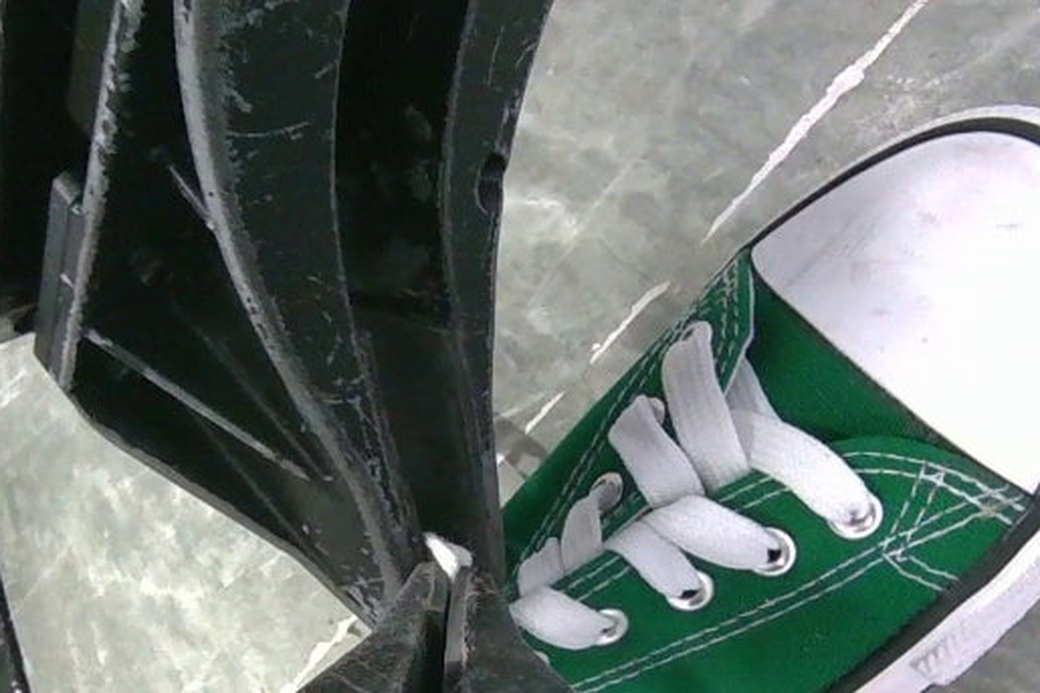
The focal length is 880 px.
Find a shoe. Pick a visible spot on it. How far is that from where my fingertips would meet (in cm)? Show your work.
Where the fingertips would meet: pixel (458, 589), depth ~ 14.9 cm
Shoe: pixel (824, 493), depth ~ 15.8 cm
Ahead = object depth - fingertip depth = 15.8 - 14.9 = 0.9 cm
Right of the fingertips ~ 6.6 cm
Down from the fingertips ~ -1.6 cm
Total distance = sqrt(ahead**2 + right**2 + down**2) = sqrt(0.9**2 + 6.6**2 + (-1.6)**2) = 6.9 cm
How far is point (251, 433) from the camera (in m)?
0.150
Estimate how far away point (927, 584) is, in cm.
15.8
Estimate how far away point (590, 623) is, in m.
0.172
